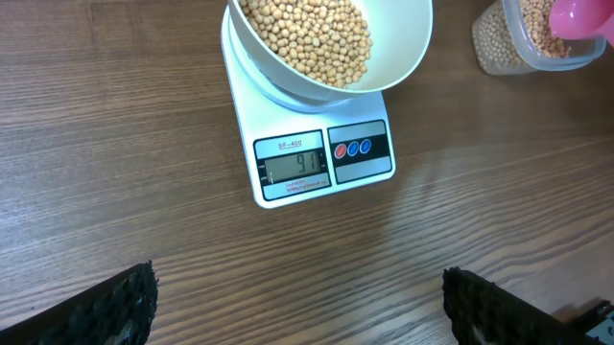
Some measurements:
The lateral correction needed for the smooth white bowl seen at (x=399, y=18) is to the right.
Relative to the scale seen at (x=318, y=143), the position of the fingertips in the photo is lower.
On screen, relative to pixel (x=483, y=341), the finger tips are higher.
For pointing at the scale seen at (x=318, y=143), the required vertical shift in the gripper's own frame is down.
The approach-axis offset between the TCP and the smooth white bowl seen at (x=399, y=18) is 24 centimeters.
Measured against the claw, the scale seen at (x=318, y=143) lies right.
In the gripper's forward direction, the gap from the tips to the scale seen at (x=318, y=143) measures 21 centimeters.
